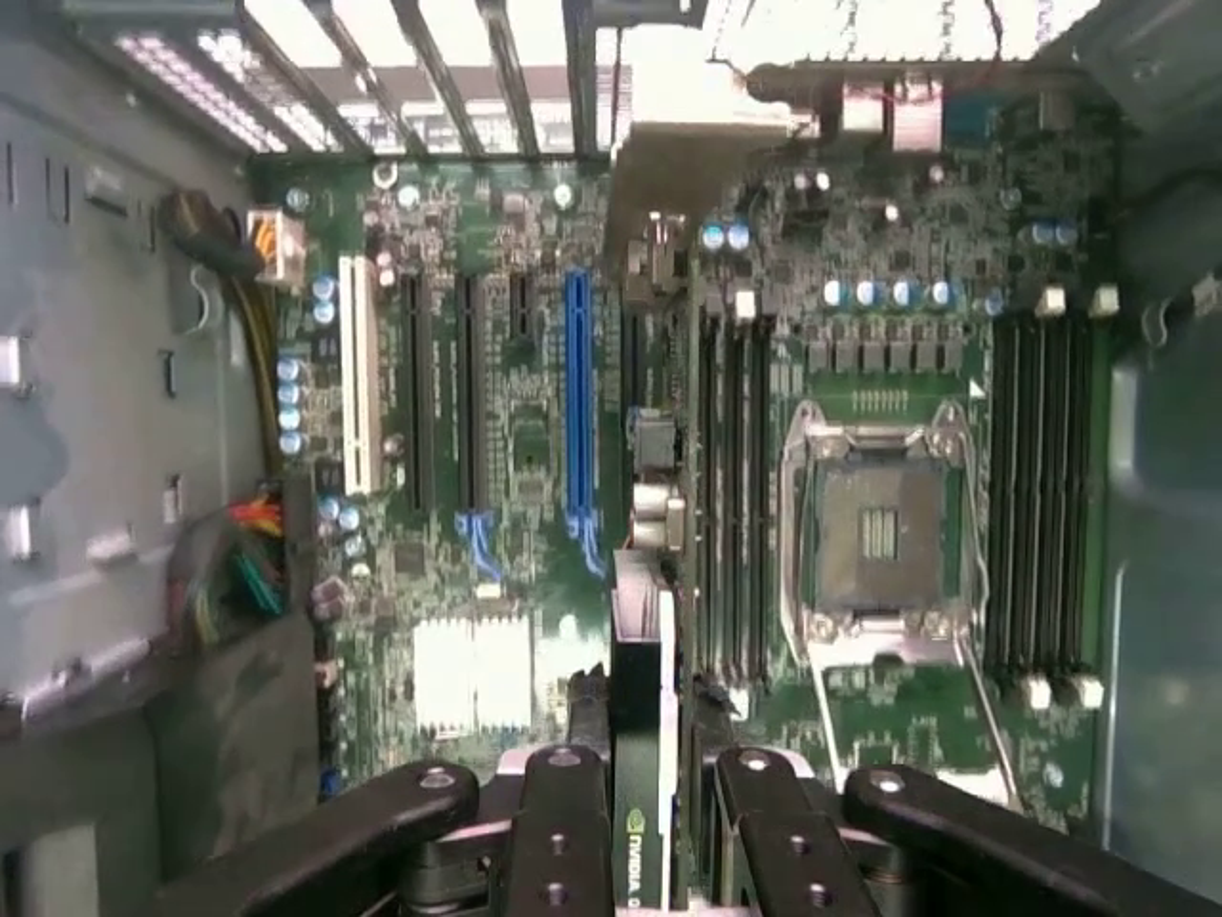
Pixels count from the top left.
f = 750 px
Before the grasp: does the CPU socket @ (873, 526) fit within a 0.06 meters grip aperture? No
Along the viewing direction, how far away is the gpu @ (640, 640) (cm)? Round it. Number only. 13
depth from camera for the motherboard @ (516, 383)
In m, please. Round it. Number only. 0.29
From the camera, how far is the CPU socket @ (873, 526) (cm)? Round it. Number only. 29
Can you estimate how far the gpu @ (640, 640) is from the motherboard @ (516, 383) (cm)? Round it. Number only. 17
